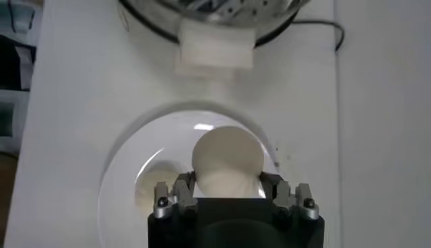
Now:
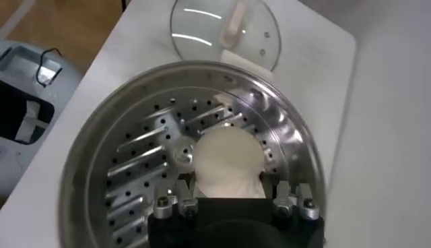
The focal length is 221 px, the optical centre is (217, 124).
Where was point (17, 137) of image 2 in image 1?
[23, 86]
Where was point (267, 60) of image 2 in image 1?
out of view
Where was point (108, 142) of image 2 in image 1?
out of view
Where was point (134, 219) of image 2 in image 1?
out of view
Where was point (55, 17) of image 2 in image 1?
out of view
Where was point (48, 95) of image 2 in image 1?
[34, 42]
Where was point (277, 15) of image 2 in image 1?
out of view
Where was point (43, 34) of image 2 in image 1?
out of view
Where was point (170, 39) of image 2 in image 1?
out of view
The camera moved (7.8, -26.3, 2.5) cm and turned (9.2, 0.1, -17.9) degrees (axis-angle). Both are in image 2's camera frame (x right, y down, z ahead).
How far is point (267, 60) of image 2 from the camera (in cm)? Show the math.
Match in image 1: out of view, so can't triangulate
Depth by eye ≈ 55.8 cm
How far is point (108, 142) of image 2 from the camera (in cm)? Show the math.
Match in image 1: out of view, so can't triangulate
Depth by eye ≈ 28.0 cm
